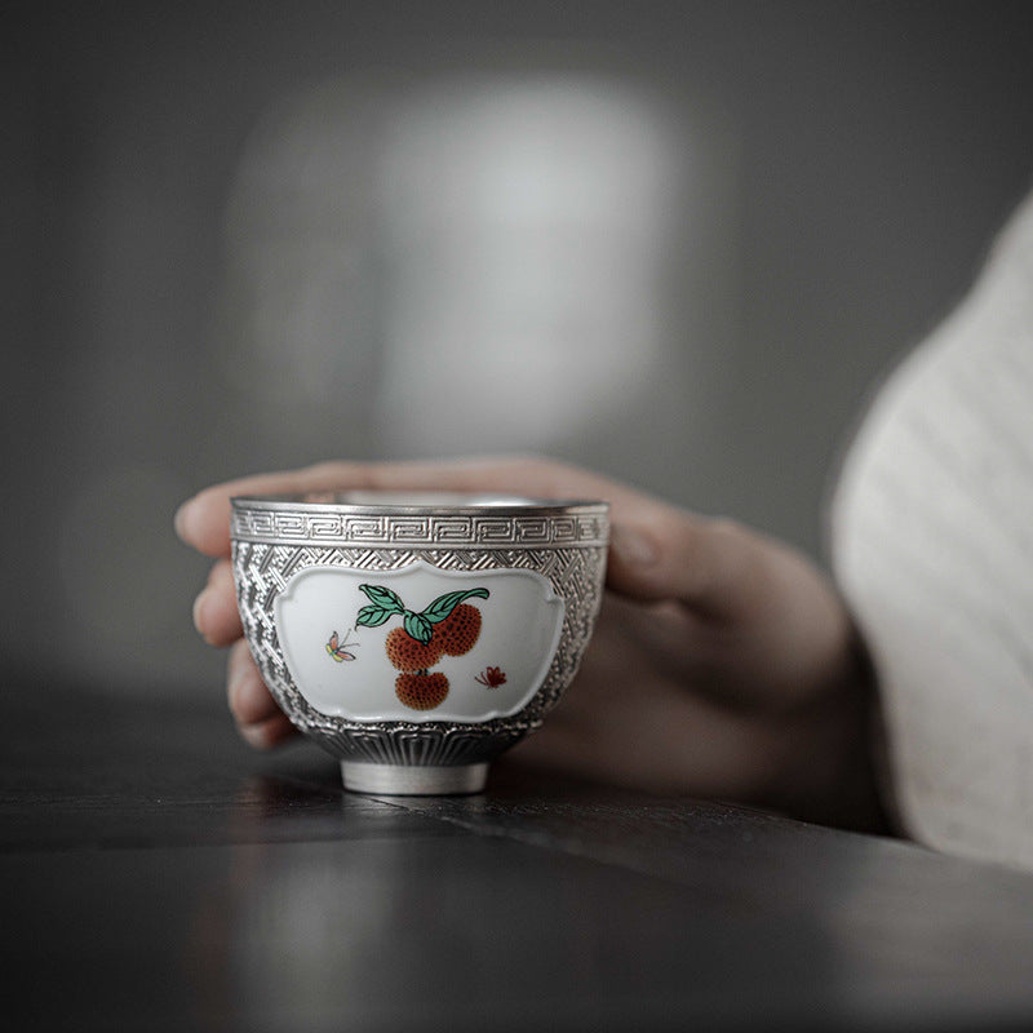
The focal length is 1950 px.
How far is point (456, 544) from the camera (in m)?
0.35
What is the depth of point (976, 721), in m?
0.47
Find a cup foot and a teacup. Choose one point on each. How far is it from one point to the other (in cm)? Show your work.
Cup foot: at (413, 779), depth: about 37.7 cm
Teacup: at (417, 624), depth: about 35.7 cm
Gap in the image plane: about 3.1 cm
Depth gap = 37.7 - 35.7 = 2.0 cm
Total distance = sqrt(gap in the image plane^2 + depth gap^2) = sqrt(3.1^2 + 2.0^2) = 3.7 cm
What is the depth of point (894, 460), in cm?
53.7
